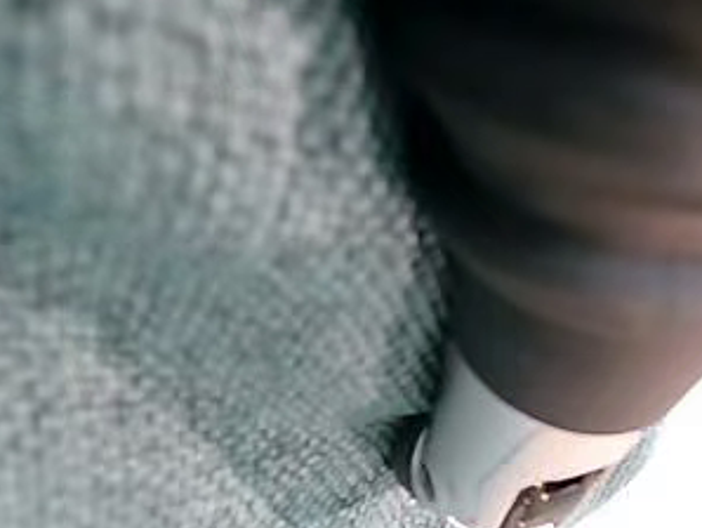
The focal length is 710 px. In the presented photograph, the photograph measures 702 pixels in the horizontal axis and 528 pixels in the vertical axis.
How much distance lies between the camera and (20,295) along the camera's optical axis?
6.6 centimetres

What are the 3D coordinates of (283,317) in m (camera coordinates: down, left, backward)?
(0.006, 0.008, -0.083)

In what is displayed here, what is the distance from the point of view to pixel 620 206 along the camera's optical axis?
0.07 m

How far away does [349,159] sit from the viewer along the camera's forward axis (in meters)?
0.08

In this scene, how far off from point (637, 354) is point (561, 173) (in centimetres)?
2.3

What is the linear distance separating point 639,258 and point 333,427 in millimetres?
41

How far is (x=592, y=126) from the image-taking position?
0.234ft

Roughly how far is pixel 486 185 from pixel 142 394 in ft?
0.15

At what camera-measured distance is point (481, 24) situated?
0.246 ft

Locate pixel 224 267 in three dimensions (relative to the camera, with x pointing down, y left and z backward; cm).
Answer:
(0.1, 1.3, -7.7)

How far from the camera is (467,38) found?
0.08 metres

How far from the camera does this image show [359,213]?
8.1cm

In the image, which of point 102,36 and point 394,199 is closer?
point 102,36

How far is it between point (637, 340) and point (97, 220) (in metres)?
0.06

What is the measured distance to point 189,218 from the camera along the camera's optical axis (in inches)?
2.82

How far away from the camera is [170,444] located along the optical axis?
0.08 m

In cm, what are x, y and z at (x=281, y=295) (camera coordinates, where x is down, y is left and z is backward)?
(0.4, 0.8, -8.1)

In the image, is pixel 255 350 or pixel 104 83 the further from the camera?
pixel 255 350

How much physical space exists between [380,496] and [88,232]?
0.163ft

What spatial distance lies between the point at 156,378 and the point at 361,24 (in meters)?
0.04
